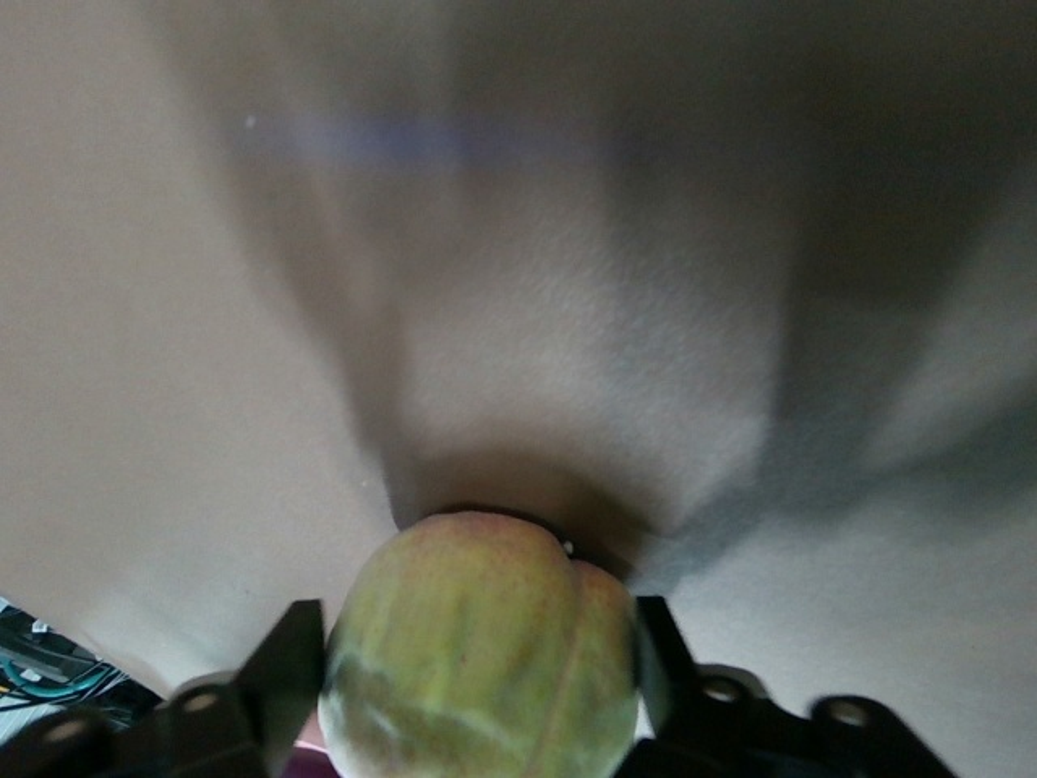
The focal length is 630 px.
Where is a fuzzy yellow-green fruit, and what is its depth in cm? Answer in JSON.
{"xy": [480, 663], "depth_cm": 12.3}
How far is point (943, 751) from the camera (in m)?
0.188
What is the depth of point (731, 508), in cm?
13.4
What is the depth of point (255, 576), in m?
0.269
